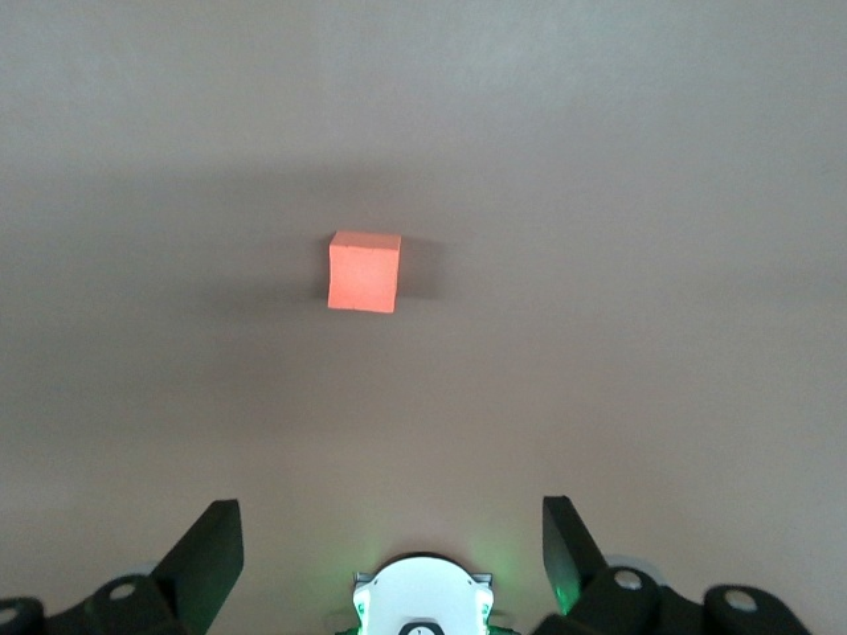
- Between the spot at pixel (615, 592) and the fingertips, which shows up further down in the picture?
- The spot at pixel (615, 592).
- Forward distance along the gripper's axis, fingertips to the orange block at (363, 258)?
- 29 centimeters.
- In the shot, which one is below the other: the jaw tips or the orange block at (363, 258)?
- The jaw tips.
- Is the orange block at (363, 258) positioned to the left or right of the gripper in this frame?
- Left.
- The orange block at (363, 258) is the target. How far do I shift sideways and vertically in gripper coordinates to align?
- 4 centimeters left / 8 centimeters up.
